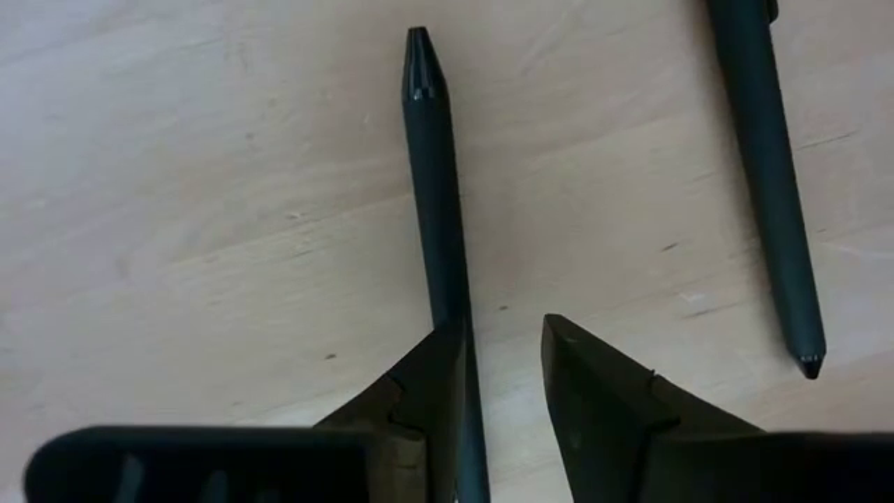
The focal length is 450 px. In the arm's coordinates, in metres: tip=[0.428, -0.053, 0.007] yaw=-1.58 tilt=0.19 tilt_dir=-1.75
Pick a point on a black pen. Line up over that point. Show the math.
Black pen: at (436, 196)
Spot straight below the gripper: (479, 308)
Gap right in the picture ≈ -0.012 m
Gap up in the picture ≈ 0.033 m
Picture right, in the arm's axes = (cos(yaw), sin(yaw)) = (cos(-1.58), sin(-1.58)) = (-0.009, -1.000)
Picture up, in the arm's axes = (-sin(yaw), cos(yaw)) = (1.000, -0.009)
Move = gap right × picture right + gap up × picture up = -0.012 × (-0.009, -1.000) + 0.033 × (1.000, -0.009) = (0.033, 0.012) m
Goal = tip + move = (0.428, -0.053) + (0.033, 0.012) = (0.461, -0.041) m
Distance to move = √(0.033² + 0.012²) = 0.035 m
Lined up to begin with (within 0.02 m)? 0.035 ≥ 0.02, so no
